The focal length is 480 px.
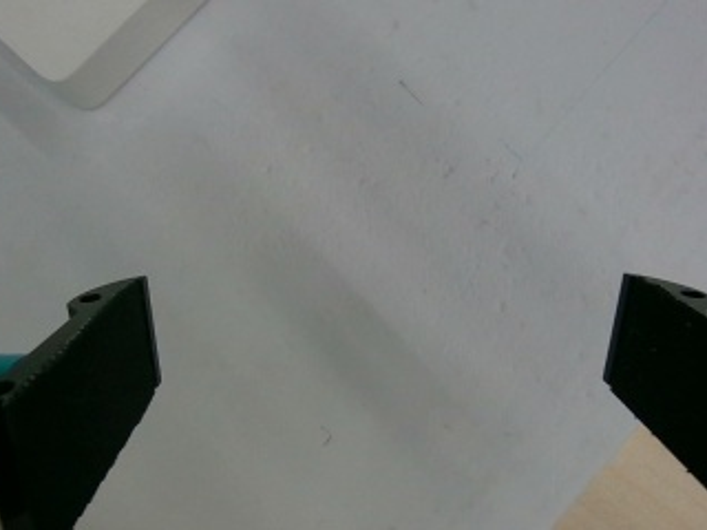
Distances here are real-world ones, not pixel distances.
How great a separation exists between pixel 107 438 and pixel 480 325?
0.166m

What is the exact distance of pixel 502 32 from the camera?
220 mm

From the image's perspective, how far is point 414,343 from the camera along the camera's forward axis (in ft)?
0.689

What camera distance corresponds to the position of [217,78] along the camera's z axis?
0.673 ft

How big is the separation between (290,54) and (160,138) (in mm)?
68

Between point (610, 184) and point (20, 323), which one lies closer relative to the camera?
point (20, 323)

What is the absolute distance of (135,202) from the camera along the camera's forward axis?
7.86 inches

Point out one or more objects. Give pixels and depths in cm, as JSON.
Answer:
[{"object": "strip", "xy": [71, 43], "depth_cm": 17.1}]

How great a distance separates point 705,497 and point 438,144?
8.02 inches

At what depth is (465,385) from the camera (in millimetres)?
212

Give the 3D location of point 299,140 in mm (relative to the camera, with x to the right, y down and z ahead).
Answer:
(-24, -54, 208)

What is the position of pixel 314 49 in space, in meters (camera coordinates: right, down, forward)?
(-0.017, -0.095, 0.210)

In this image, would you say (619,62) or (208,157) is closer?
(208,157)

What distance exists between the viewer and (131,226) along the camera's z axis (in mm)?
199

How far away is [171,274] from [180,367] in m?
0.039

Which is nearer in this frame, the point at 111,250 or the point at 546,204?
the point at 111,250

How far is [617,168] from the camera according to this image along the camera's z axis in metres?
0.223

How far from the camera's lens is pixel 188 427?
0.199 meters
